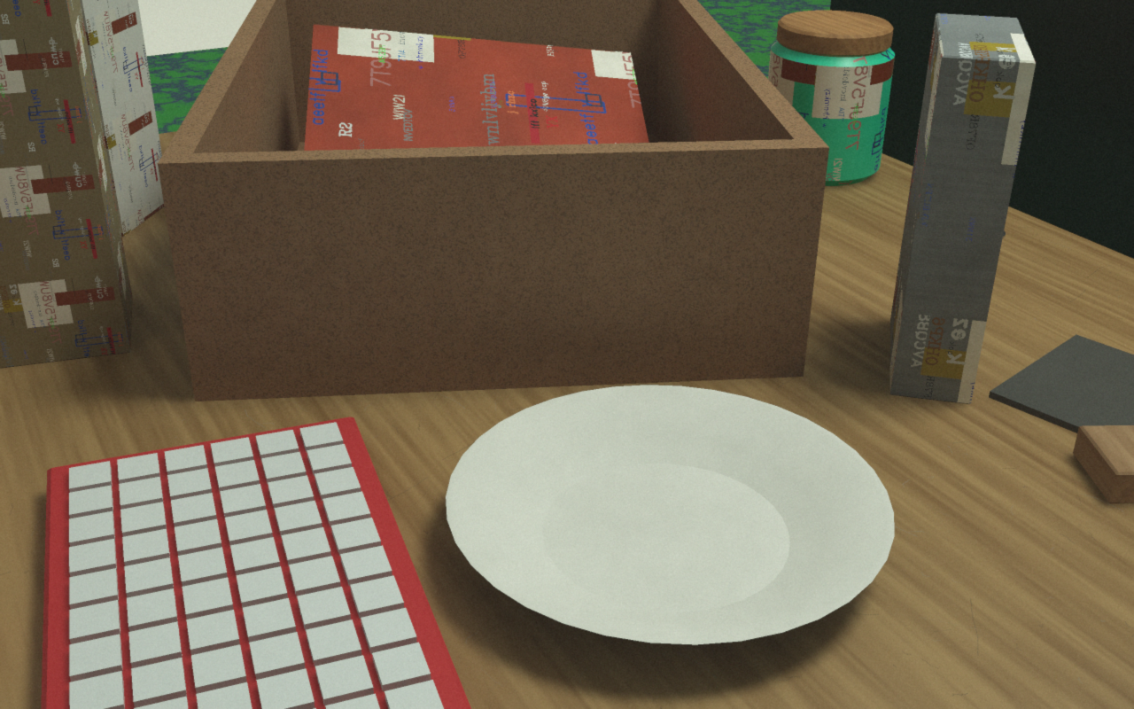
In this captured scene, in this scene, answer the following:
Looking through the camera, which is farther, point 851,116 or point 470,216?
point 851,116

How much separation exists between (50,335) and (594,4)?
1.548ft

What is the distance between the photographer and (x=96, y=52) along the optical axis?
714mm

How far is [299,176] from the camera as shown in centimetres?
53.7

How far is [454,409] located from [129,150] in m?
0.32

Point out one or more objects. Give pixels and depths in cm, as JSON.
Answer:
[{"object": "box", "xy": [958, 203], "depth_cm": 54.4}, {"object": "plate", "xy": [670, 514], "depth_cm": 49.9}]

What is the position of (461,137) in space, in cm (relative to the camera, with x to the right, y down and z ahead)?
(-6.7, -13.8, 77.3)

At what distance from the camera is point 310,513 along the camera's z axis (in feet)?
1.56

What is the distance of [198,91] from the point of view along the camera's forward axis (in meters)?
4.37

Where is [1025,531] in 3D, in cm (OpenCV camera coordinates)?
(18.8, 7.3, 49.7)

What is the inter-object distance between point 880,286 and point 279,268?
0.35 meters

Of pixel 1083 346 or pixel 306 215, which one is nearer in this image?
pixel 306 215

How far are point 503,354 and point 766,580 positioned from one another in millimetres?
187

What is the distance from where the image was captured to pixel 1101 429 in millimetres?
538

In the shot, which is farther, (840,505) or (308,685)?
(840,505)

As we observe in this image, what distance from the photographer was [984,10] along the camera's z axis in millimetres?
1065

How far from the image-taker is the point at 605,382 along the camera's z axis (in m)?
0.60

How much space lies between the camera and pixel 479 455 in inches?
19.94
